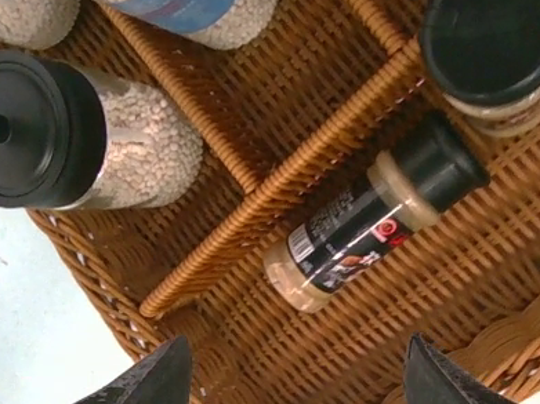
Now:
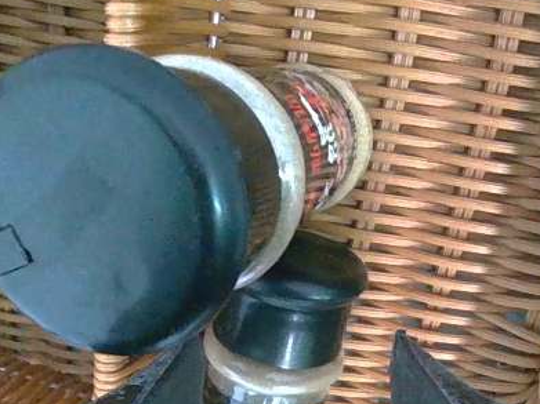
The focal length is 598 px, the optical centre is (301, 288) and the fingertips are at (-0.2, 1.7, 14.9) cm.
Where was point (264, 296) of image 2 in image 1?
[442, 144]
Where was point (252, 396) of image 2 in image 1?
[388, 194]
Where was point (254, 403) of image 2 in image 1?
[384, 199]
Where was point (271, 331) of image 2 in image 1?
[430, 167]
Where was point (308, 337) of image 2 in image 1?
[445, 184]
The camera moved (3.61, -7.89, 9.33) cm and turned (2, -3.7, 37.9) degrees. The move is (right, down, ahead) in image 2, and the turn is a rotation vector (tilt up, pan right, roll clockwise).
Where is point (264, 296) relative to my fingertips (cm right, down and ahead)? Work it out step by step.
Same point in image 1: (442, 144)
Lens distortion: small
Corrected for the turn = (442, 144) rotated by (-2, 3.7, -37.9) degrees = (366, 95)
Shift in y = 95 − 296 = -201 px
Pixels from centre = 95 − 288 = -193 px
Depth = (focal length × move down − pixels from centre × move ahead) ÷ shift = (598 × (-7.89) − (-193) × 9.33) ÷ (-201) = (-4718.22 − (-1800.69)) ÷ (-201) = -2917.53 ÷ (-201) = 14.5 cm
Right of the camera = (x − centre x) × depth ÷ focal length = (264 − 301) × 14.5 ÷ 598 = -0.9 cm
Down from the camera = (y − centre y) × depth ÷ focal length = (296 − 288) × 14.5 ÷ 598 = 0.2 cm
From the fingertips = (right, down, depth) − fingertips = (-0.9, 0.2, 14.5) − (-0.2, 1.7, 14.9) = (-0.7, -1.5, -0.4) cm
Between the fingers? maybe
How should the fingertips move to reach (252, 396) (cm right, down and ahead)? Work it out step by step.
Same point in image 1: (388, 194)
Lens distortion: small
Corrected for the turn = (388, 194) rotated by (-2, 3.7, -37.9) degrees = (354, 167)
Shift in y = 167 − 396 = -229 px
Pixels from centre = 167 − 288 = -121 px
Depth = (focal length × move down − pixels from centre × move ahead) ÷ shift = (598 × (-7.89) − (-121) × 9.33) ÷ (-229) = (-4718.22 − (-1128.93)) ÷ (-229) = -3589.29 ÷ (-229) = 15.7 cm
Right of the camera = (x − centre x) × depth ÷ focal length = (252 − 301) × 15.7 ÷ 598 = -1.3 cm
Down from the camera = (y − centre y) × depth ÷ focal length = (396 − 288) × 15.7 ÷ 598 = 2.8 cm
From the fingertips = (right, down, depth) − fingertips = (-1.3, 2.8, 15.7) − (-0.2, 1.7, 14.9) = (-1.1, 1.1, 0.8) cm
Between the fingers? maybe
